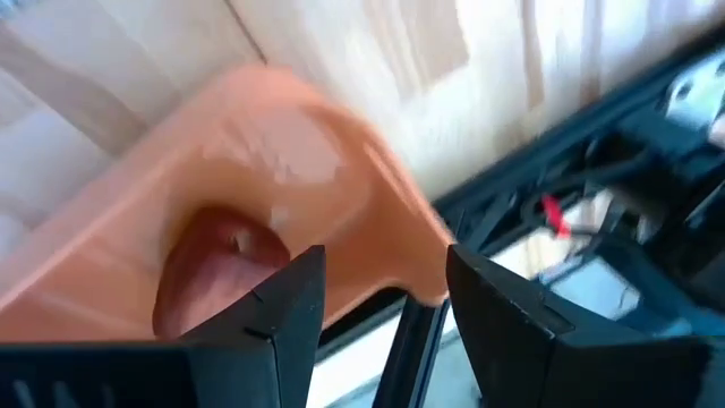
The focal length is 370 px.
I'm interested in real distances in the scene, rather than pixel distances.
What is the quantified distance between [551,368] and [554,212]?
0.273 metres

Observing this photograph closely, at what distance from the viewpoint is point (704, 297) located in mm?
185

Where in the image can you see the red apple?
(215,278)

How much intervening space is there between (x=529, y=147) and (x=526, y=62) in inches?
2.74

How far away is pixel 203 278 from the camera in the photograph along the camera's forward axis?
0.187m

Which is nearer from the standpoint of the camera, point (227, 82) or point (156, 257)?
point (227, 82)

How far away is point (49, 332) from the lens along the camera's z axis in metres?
0.213

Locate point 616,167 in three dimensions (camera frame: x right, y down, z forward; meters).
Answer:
(0.172, -0.025, 0.243)

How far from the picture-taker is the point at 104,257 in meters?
0.203

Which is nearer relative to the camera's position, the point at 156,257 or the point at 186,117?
the point at 186,117

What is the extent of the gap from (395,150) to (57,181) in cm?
18.6

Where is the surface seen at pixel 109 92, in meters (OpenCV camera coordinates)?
(-0.115, -0.051, 0.166)

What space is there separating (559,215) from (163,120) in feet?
0.972

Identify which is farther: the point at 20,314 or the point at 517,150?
the point at 517,150

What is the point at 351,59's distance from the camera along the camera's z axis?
19.1cm

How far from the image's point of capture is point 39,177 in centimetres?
17.8

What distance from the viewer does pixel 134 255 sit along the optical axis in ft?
0.685

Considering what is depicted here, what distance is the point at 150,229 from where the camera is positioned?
0.668 ft
